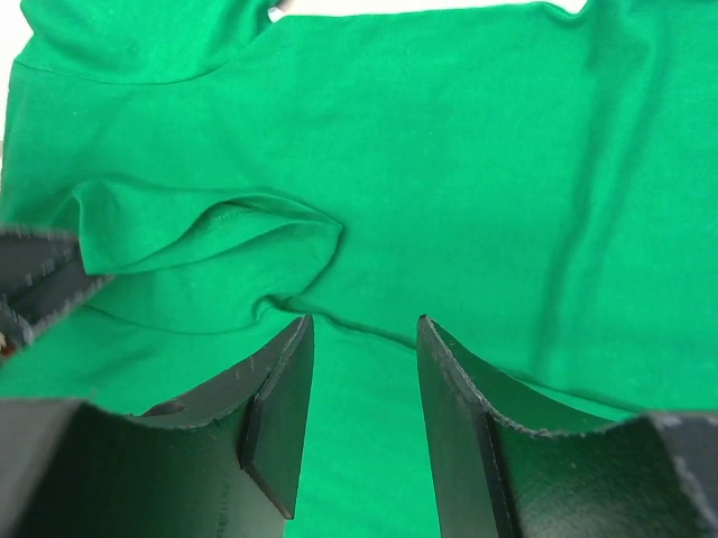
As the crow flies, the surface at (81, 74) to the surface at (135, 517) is 32.8cm.
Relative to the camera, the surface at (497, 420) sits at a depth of 6.3cm.
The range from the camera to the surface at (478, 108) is 22.3cm.
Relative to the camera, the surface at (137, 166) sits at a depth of 28.0cm.
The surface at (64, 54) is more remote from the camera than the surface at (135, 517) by 24.2cm.
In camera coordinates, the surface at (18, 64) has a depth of 29.3cm.
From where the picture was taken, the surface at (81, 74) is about 28.2cm away.
